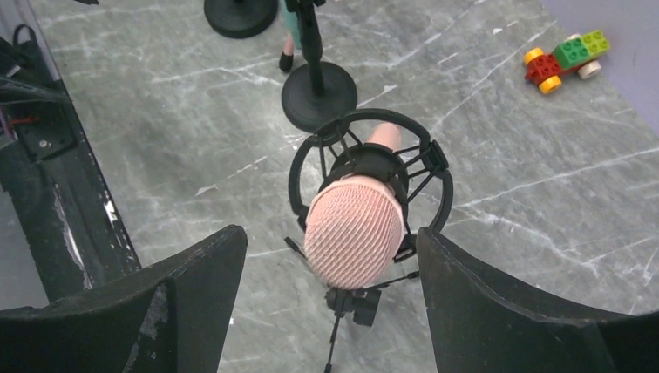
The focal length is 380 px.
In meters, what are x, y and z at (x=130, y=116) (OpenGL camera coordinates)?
(-0.293, 0.103, -0.565)

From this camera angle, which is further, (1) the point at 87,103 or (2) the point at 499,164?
(1) the point at 87,103

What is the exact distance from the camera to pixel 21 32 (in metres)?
0.613

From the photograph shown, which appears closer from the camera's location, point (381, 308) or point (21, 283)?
point (381, 308)

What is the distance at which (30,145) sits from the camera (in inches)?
21.65

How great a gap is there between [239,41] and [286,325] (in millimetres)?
423

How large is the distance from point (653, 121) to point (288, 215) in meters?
0.525

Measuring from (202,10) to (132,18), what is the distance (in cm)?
11.4

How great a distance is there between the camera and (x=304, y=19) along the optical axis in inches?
15.11

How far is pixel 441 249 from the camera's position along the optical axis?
0.372 feet

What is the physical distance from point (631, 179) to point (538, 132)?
0.137 m

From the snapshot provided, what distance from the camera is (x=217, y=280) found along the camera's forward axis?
119 mm

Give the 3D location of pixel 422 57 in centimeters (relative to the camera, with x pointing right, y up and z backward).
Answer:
(14.0, 19.5, -56.4)

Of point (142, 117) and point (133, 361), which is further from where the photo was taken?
point (142, 117)

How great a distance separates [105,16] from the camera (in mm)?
615

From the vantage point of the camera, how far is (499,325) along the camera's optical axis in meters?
0.069

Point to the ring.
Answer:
(305, 168)

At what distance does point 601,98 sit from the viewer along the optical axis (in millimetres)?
531
